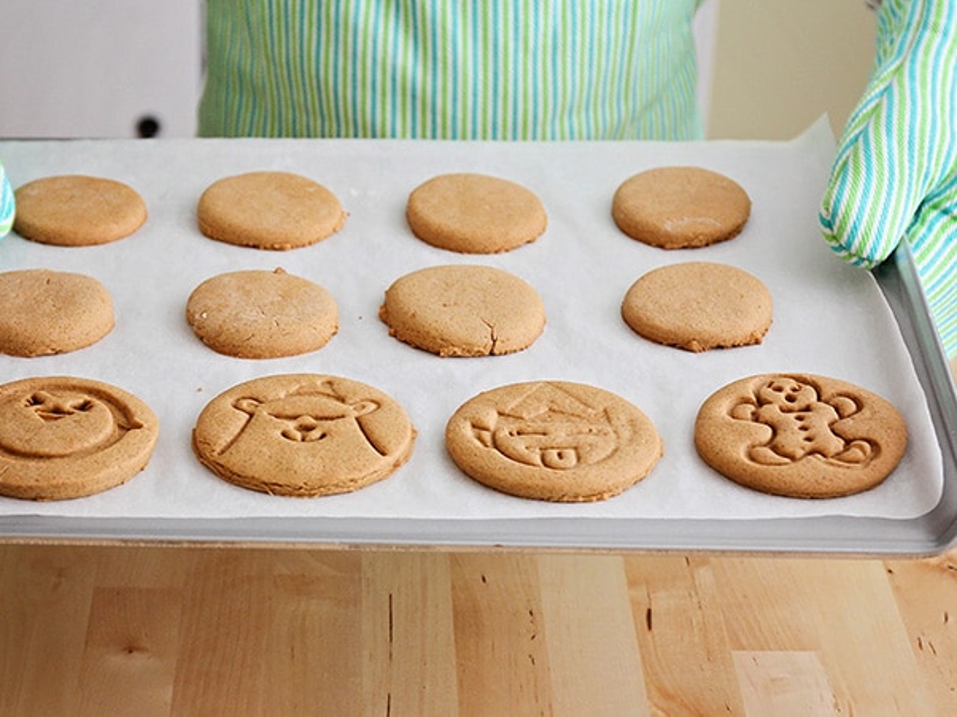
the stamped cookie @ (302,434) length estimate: 8.1 cm
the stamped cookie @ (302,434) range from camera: 80.0 cm
